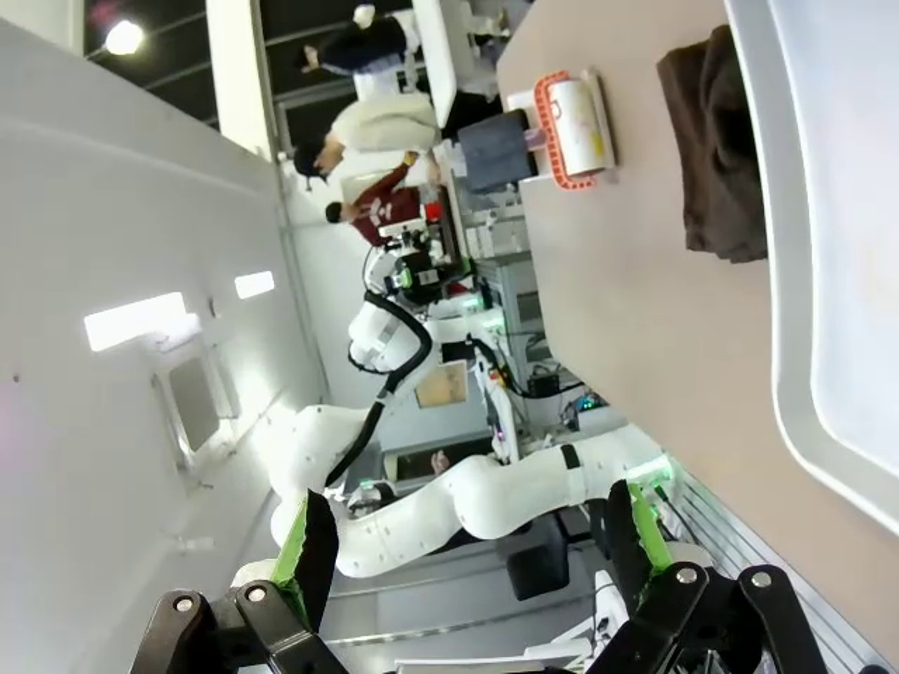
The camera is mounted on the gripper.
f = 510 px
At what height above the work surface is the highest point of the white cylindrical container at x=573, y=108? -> 5.3 centimetres
